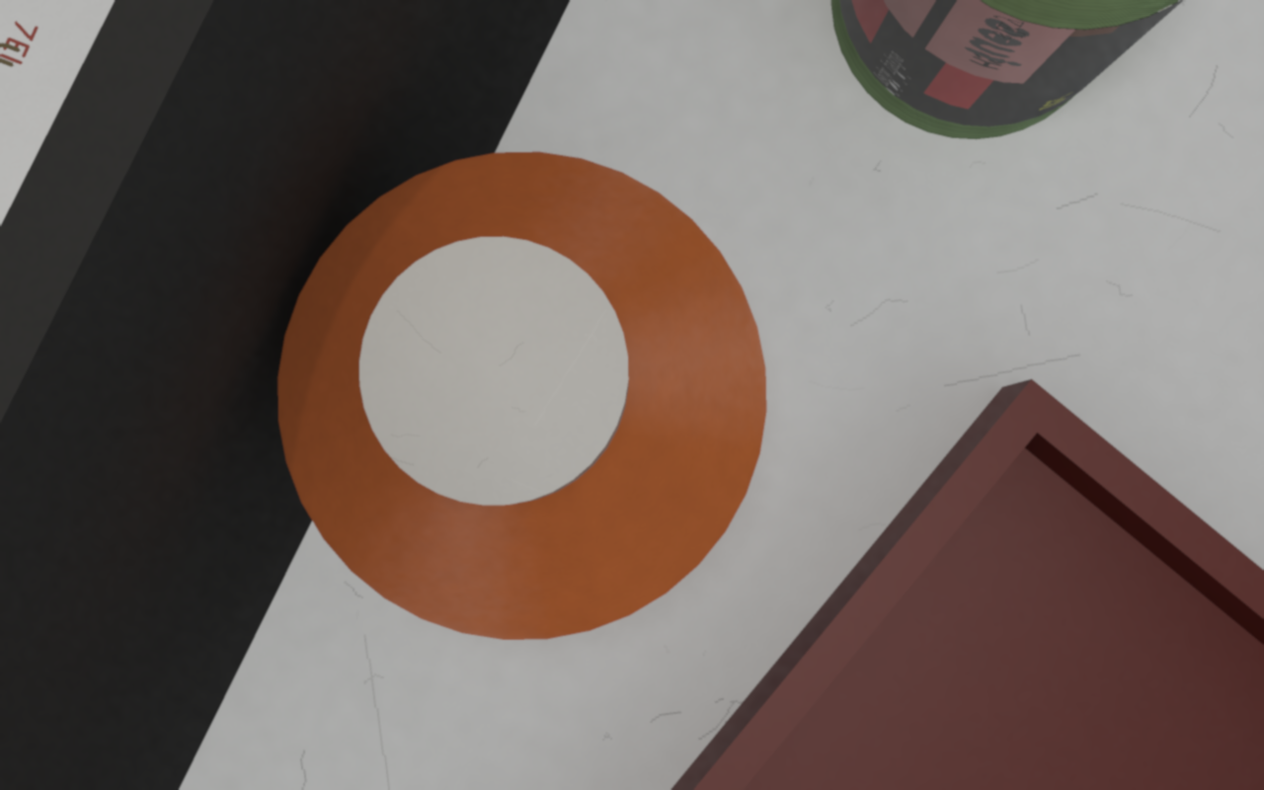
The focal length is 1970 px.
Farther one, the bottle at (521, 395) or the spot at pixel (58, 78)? the spot at pixel (58, 78)
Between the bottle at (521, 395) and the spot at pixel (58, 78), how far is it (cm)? roughly 12.9 centimetres
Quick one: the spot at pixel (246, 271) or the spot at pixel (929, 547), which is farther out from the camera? the spot at pixel (929, 547)
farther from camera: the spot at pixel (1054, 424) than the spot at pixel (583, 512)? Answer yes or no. yes
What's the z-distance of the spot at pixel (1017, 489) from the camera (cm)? roughly 40.2 centimetres
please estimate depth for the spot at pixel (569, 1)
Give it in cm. roughly 40.9 centimetres
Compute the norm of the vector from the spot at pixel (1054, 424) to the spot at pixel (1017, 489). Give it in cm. roughly 3.0 centimetres
